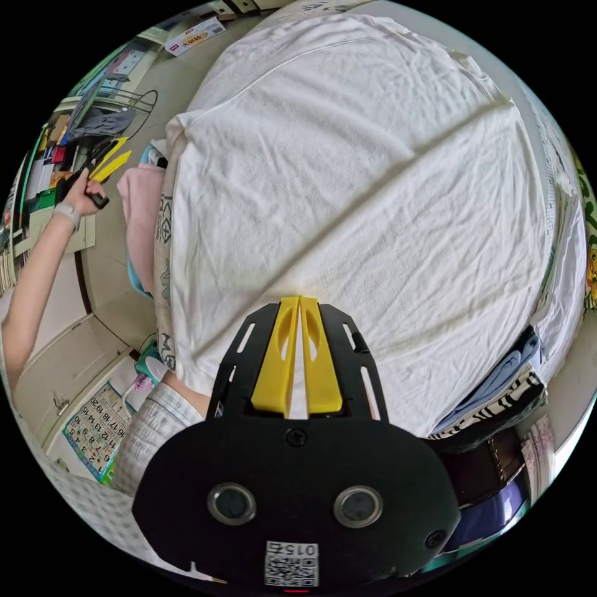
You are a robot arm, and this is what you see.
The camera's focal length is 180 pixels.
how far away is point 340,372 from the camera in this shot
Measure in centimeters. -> 7.1
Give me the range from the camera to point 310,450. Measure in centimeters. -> 4.1
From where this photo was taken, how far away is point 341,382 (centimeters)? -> 6.7
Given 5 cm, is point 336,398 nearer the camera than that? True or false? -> false
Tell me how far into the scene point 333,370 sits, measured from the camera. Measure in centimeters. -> 7.2
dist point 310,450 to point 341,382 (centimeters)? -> 3.1
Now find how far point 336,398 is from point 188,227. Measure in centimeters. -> 22.9
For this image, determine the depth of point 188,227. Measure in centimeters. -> 17.7
